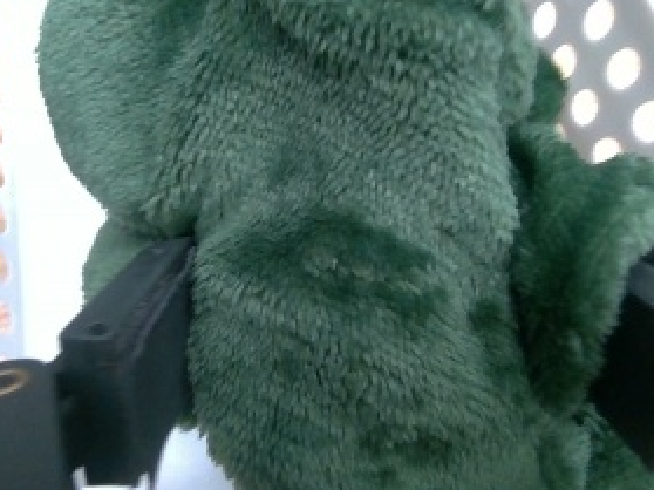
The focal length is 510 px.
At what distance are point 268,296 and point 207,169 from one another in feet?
0.067

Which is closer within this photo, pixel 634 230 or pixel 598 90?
pixel 634 230

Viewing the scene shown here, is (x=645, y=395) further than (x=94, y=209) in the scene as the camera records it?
No

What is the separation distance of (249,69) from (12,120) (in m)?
0.124

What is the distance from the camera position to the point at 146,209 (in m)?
0.077

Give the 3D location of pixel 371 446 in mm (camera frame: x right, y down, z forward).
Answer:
(6, 29, 73)

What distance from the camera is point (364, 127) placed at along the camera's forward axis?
7.0 cm

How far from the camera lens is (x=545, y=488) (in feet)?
0.259

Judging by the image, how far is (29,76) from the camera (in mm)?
166

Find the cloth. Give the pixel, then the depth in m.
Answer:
(357, 228), 0.071 m

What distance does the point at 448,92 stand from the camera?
0.219 feet

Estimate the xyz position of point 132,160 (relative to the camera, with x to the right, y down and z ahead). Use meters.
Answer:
(-0.029, -0.013, 0.076)

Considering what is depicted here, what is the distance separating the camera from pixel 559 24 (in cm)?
13.1

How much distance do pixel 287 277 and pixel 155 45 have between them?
0.040 meters

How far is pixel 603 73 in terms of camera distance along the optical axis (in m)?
0.120

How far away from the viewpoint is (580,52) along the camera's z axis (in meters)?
0.125

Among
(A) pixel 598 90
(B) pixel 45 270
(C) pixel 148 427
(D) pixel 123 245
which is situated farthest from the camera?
(B) pixel 45 270

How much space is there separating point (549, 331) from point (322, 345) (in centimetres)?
3.3
